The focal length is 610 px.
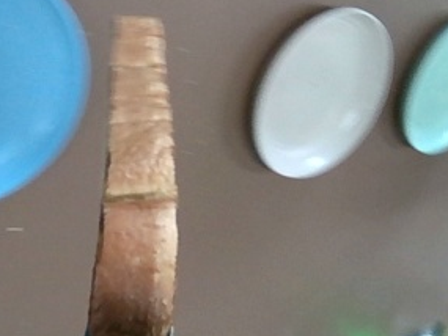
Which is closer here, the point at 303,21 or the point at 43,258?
the point at 43,258

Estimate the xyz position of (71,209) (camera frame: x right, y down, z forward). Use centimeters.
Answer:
(-14.2, 3.8, 55.9)

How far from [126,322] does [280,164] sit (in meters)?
0.57

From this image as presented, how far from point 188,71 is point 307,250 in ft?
1.23

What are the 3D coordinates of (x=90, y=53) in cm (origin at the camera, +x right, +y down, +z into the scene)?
(-11.1, -9.4, 49.2)

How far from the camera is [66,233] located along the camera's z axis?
1.865 ft

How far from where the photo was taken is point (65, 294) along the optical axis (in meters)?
0.60

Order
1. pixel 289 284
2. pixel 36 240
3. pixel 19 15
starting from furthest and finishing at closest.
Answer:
pixel 289 284
pixel 36 240
pixel 19 15

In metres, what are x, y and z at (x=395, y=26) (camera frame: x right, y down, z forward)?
(0.203, -0.170, 0.736)

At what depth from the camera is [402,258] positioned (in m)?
1.05

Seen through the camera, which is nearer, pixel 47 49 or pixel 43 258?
pixel 47 49

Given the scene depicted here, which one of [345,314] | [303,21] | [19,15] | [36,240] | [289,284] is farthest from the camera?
[345,314]

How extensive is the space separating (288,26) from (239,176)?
0.573 feet

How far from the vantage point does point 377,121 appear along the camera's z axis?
810 mm

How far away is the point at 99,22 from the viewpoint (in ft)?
1.59

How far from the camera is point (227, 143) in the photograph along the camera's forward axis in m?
0.65

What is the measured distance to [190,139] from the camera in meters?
0.61

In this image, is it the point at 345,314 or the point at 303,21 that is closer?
the point at 303,21

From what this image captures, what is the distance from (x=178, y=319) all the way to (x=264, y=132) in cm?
25.2

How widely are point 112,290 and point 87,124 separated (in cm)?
41.4

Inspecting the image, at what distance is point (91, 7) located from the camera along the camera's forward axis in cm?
47.3

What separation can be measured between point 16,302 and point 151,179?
0.48m

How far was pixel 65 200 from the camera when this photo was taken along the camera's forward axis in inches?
21.64
